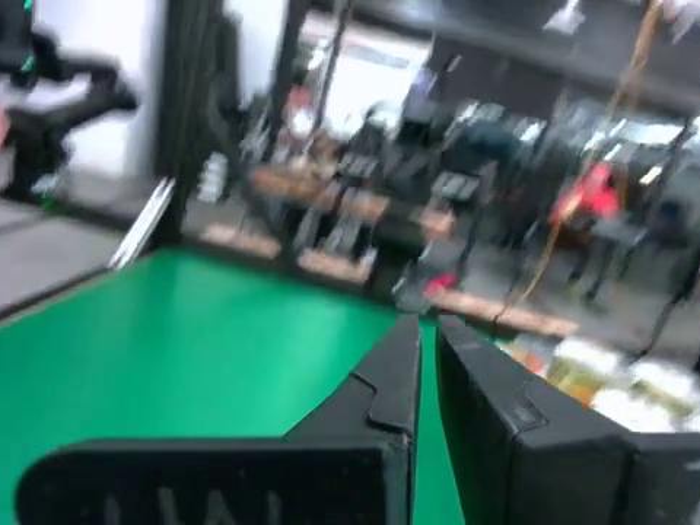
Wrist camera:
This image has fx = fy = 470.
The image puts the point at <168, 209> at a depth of 0.83 m.
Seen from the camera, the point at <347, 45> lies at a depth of 3.34 m.
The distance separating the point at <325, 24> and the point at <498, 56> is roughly 1.27 m.
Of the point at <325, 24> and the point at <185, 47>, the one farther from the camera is the point at <325, 24>.
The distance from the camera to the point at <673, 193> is 3.45 m.
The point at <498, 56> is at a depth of 3.43 m.
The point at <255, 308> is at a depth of 0.64 m.
